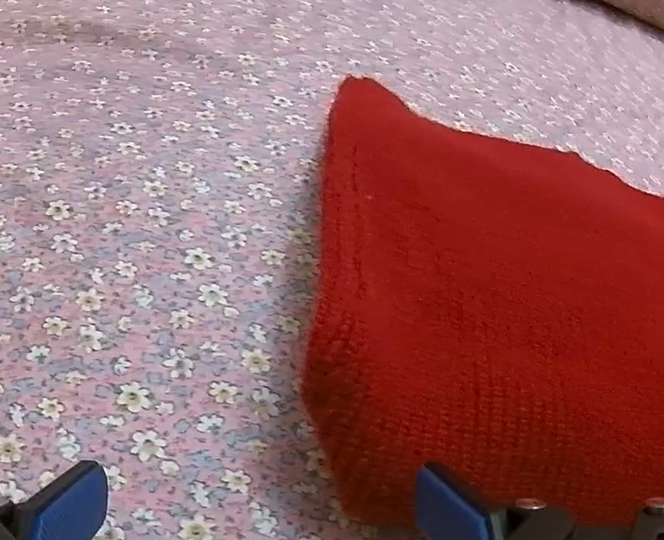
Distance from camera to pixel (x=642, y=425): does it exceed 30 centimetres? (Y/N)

N

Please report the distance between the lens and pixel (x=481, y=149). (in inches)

11.8 inches

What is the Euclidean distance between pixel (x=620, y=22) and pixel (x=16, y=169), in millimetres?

628 millimetres

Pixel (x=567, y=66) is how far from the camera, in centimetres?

46.0 centimetres

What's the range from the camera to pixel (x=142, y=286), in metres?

0.231 metres

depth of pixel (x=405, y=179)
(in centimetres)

25.3 centimetres

